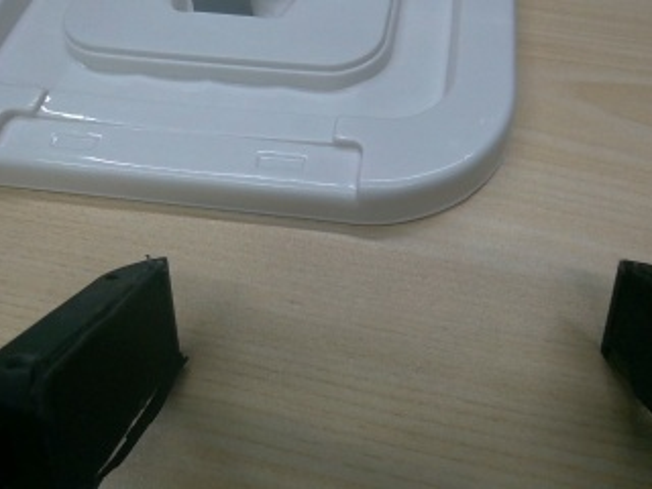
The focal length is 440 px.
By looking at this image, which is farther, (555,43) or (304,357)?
(555,43)

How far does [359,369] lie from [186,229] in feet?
0.181

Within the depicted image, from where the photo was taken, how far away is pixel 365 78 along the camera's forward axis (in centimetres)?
12.3

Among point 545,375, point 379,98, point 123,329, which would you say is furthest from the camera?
point 379,98

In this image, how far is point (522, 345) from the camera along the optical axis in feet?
0.312

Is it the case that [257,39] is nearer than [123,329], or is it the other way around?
[123,329]

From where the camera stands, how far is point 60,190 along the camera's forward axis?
0.118 metres

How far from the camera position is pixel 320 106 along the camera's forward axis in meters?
0.121

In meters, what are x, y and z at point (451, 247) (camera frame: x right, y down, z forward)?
(0.031, 0.001, 0.107)

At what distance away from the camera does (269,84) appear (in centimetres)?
12.4

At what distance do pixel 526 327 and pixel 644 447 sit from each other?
0.031 meters

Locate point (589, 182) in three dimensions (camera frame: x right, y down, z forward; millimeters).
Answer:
(70, -17, 114)

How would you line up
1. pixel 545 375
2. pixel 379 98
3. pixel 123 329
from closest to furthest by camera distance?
pixel 123 329 < pixel 545 375 < pixel 379 98

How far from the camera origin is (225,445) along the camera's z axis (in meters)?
0.090

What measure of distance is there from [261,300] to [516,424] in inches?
2.38

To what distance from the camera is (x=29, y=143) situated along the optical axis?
0.375 ft

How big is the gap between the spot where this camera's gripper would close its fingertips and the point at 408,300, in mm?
13

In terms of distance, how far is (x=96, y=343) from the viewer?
63mm

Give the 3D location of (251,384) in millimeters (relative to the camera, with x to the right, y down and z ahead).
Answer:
(-16, 30, 95)

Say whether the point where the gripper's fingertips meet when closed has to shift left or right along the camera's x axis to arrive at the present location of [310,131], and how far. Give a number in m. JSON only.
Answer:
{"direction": "left", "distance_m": 0.019}

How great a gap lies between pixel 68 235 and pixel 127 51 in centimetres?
5.4

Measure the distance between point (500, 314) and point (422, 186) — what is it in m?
0.034

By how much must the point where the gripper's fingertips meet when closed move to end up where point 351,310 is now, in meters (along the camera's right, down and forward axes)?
(-0.009, 0.009, -0.011)

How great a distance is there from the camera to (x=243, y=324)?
0.331 ft

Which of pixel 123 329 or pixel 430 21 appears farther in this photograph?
pixel 430 21

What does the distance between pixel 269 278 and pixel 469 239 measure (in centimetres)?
4.9

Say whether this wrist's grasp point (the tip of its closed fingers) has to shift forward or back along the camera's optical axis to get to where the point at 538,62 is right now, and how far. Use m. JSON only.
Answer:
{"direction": "forward", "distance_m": 0.023}
